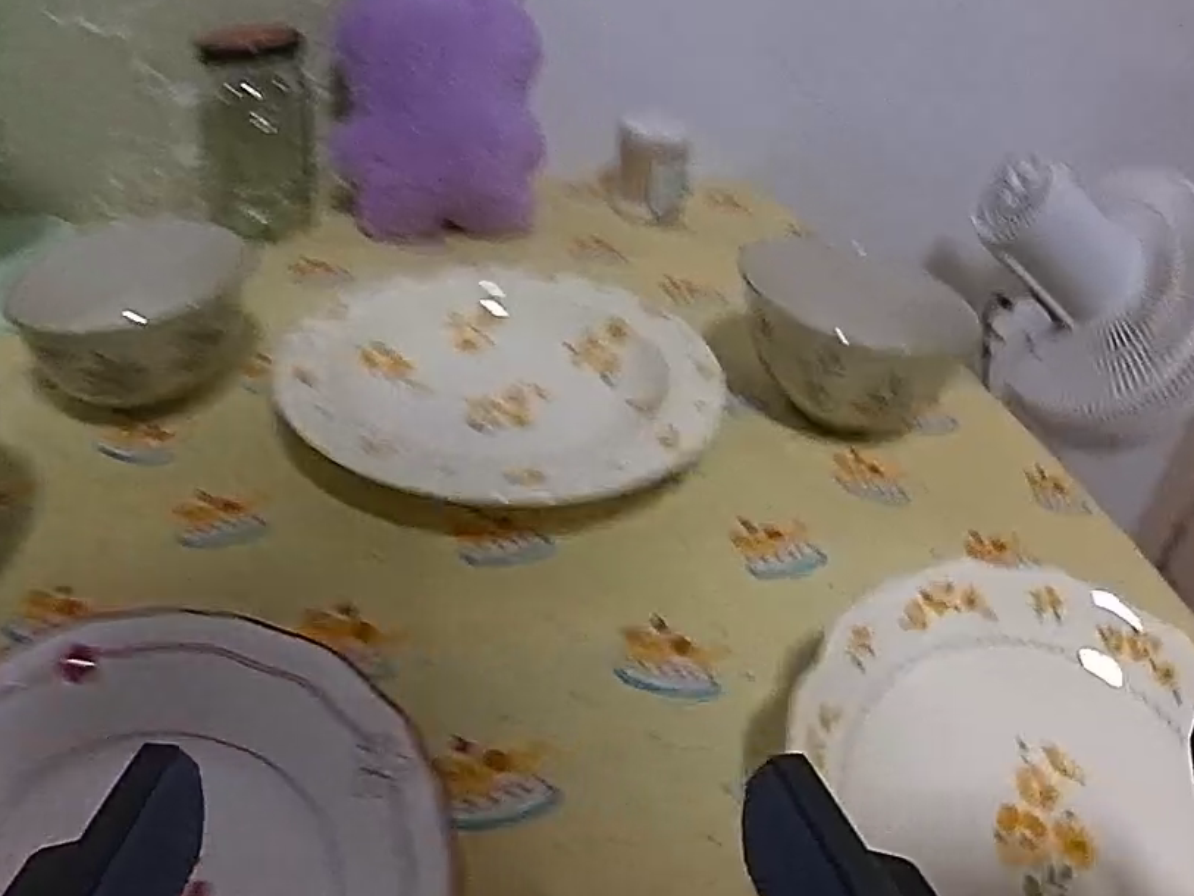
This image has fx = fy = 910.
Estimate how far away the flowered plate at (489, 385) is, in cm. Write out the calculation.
True span ≈ 20.1 cm
Edge pixels: (277, 353), (720, 421)
Span in the image = √((720 - 277)² + (421 - 353)²) = 448 px
Depth = focal length × true span / span in the image = 910 × 20.1 / 448 = 40.8 cm
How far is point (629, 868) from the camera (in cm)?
25.4
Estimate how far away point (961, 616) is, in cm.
30.1
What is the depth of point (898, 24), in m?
0.649
